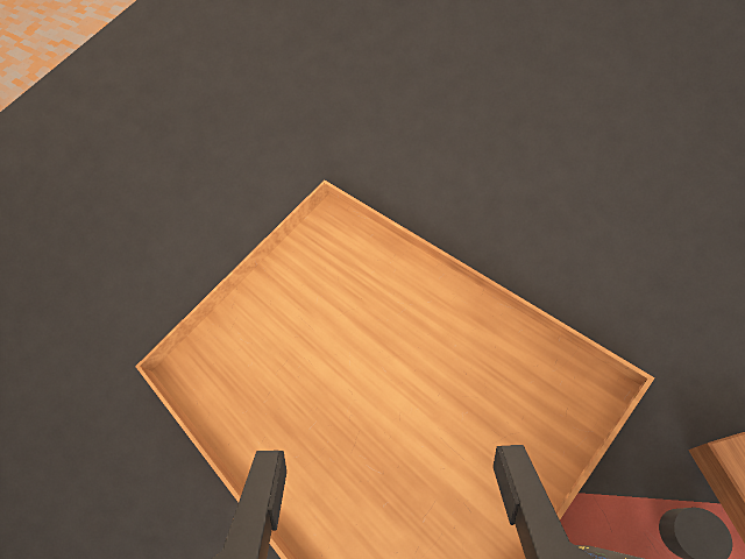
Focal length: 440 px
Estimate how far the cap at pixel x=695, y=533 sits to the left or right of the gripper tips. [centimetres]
Right: 14.7 cm.
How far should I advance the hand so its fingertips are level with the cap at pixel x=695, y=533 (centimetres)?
3.3 cm.
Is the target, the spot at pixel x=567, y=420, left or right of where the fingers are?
Right.
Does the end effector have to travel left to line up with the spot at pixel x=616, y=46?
No.
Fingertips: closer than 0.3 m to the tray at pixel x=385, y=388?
Yes.
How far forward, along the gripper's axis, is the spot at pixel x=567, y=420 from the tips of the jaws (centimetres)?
9.8 cm.
